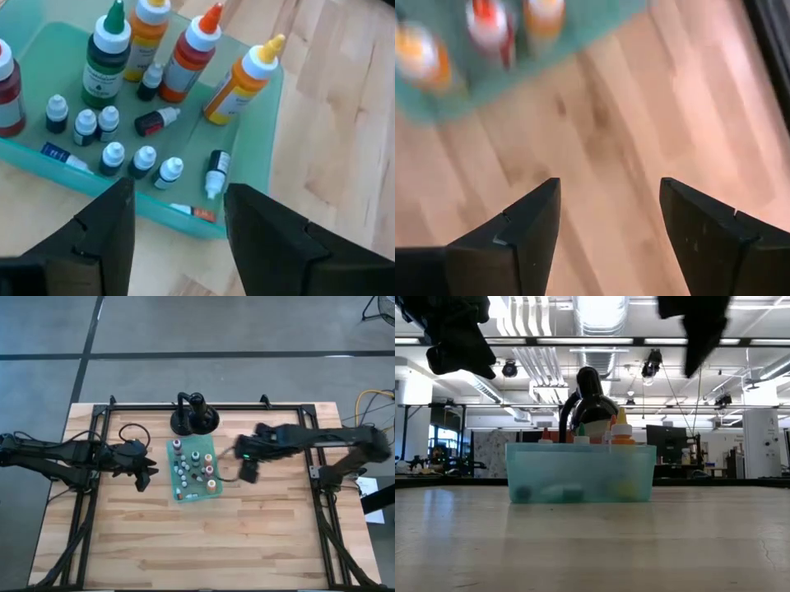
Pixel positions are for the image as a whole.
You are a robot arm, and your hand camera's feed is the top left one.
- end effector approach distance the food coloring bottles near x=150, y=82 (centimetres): 21.8
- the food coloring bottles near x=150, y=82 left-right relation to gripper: left
